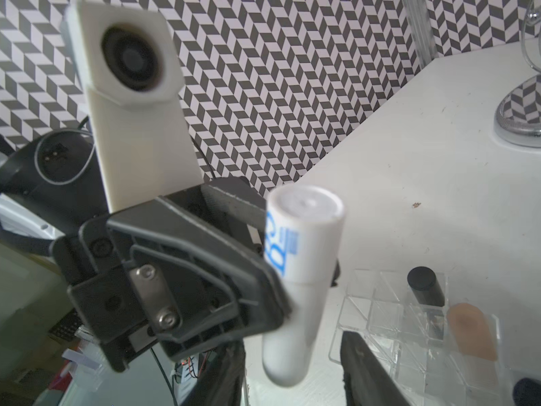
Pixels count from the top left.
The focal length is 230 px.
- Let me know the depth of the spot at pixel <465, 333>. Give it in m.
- Around 0.133 meters.
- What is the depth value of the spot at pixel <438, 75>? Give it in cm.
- Around 51.3 centimeters.
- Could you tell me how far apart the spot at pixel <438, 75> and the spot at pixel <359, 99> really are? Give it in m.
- Around 0.176 meters.
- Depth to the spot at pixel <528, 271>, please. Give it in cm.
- Around 18.8 centimeters.
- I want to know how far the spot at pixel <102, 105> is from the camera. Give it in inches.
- Around 3.9 inches.
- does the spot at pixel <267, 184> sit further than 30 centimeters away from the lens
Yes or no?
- Yes.
